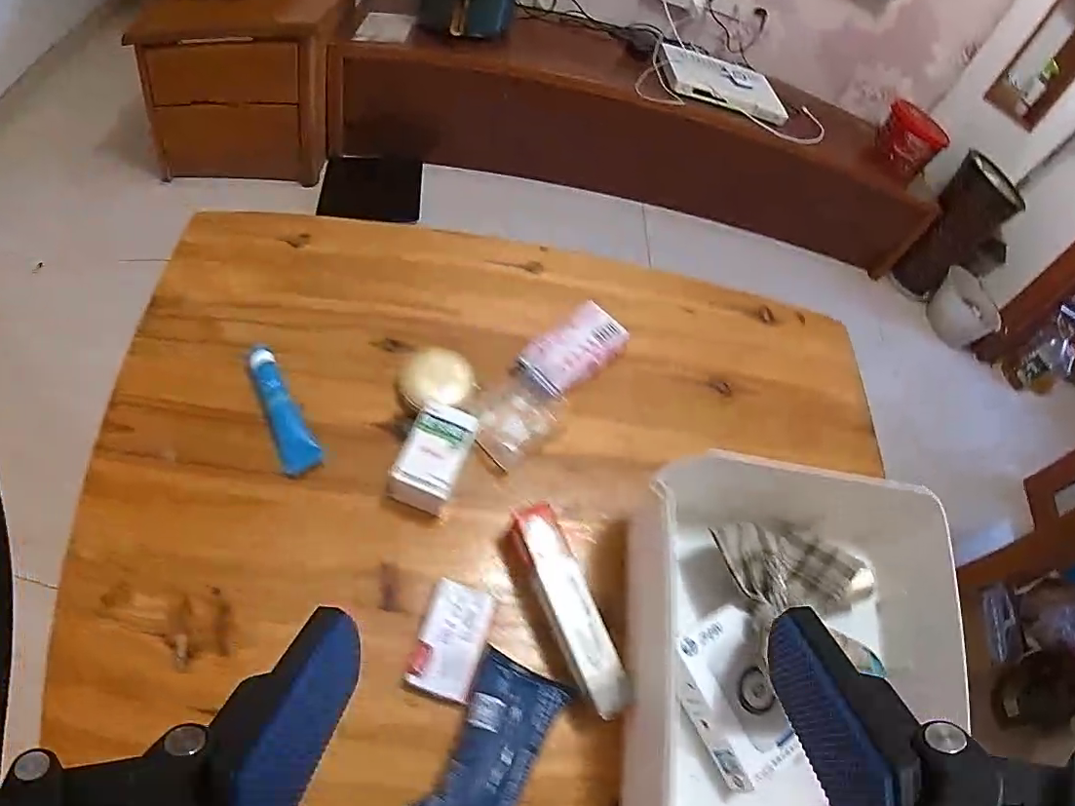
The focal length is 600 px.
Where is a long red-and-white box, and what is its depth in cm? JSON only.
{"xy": [566, 614], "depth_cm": 34.5}
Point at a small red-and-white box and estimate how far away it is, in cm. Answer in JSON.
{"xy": [454, 638], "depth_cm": 34.0}
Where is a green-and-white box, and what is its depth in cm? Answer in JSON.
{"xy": [435, 460], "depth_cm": 36.4}
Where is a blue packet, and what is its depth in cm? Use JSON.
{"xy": [493, 746], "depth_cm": 30.2}
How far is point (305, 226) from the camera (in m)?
0.46
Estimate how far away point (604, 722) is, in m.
0.35
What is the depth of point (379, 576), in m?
0.36
